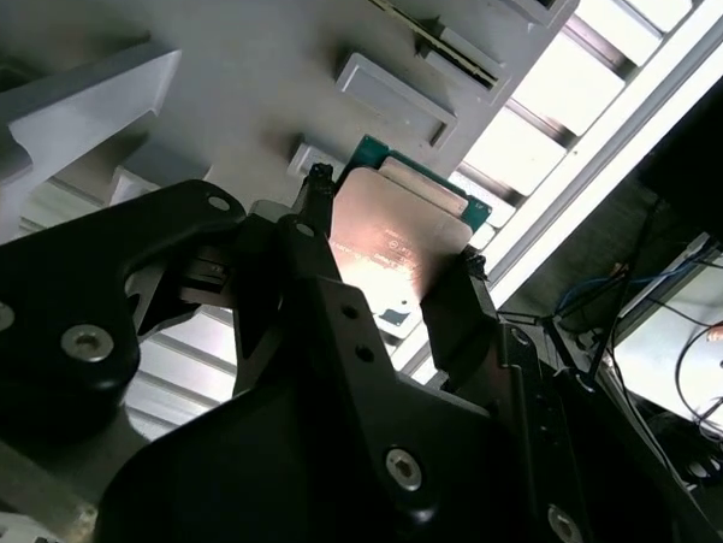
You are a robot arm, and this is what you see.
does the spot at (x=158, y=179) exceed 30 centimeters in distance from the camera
No.
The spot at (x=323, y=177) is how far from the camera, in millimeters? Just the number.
141
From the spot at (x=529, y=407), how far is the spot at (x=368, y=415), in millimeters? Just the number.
38
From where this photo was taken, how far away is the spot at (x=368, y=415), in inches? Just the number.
2.6
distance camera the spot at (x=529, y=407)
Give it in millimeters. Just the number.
89
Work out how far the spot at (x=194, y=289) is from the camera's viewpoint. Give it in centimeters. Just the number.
10.1
